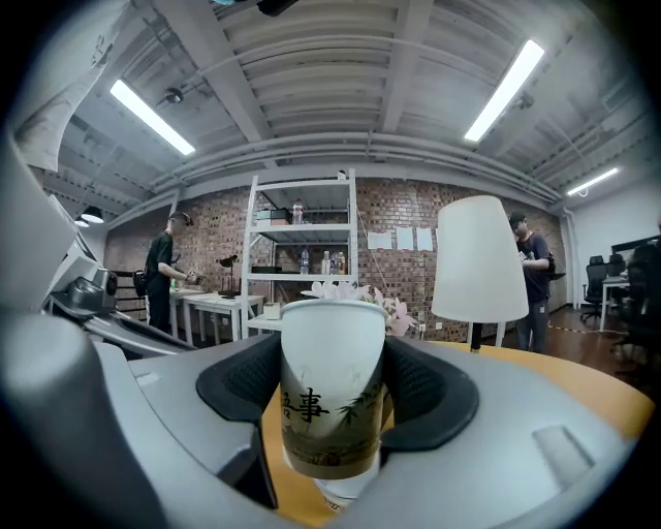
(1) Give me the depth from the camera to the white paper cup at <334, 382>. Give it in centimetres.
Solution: about 5.9 centimetres
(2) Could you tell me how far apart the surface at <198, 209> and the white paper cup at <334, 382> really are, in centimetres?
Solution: about 313.6 centimetres
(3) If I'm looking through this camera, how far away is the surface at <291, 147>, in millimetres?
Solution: about 1661 millimetres
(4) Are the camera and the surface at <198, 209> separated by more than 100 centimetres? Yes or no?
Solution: yes
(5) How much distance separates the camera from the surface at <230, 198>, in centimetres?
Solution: about 202.3 centimetres
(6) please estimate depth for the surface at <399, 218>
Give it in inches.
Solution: about 72.7 inches
